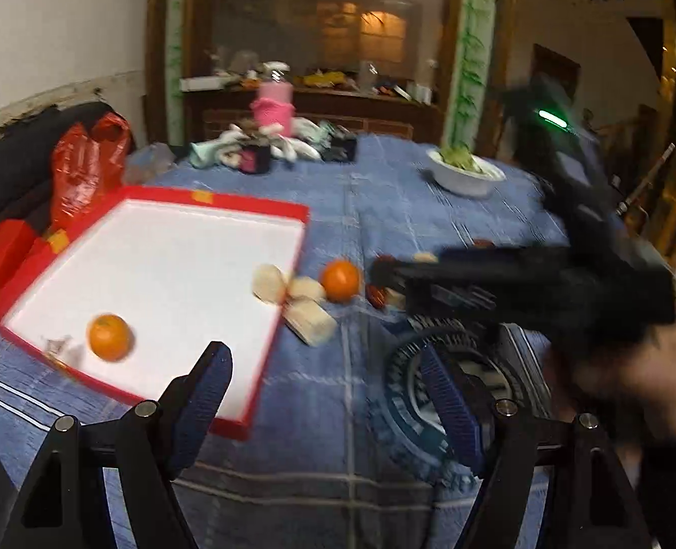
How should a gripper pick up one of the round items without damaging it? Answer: Gently, around its sides, without squeezing hard.
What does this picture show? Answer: A gripper's view of a table with a blue cloth, holding a red-rimmed white tray, orange fruit and other small items, with a blurry black device on the right.
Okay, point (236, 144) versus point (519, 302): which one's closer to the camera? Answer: point (519, 302)
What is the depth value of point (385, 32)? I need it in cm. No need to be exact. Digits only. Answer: 112
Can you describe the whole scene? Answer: Two dark gripper jaws reach over a table covered with a blue, denim-look cloth, where a white tray with a red rim holds an orange fruit and more small items lie beside it. A blurry black device with a green light is on the right, near what looks like a hand. Further back are a pink spray bottle, some gloves or cloths, a white bowl with something green in it, and a cluttered wooden counter.
